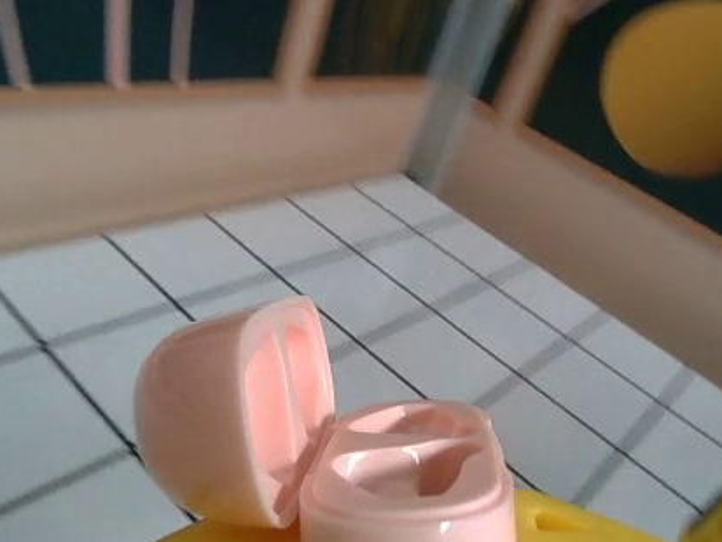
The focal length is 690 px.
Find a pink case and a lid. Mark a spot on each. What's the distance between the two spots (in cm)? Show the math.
Pink case: pixel (408, 537), depth ~ 5.7 cm
Lid: pixel (228, 406), depth ~ 6.3 cm
Offset across the image ~ 1.9 cm
Depth offset = 6.3 - 5.7 = 0.6 cm
Straight-line distance = sqrt(offset across the image**2 + depth offset**2) = sqrt(1.9**2 + 0.6**2) = 2.0 cm
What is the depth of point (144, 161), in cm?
58.5
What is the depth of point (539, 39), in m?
0.792
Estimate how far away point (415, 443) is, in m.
0.077
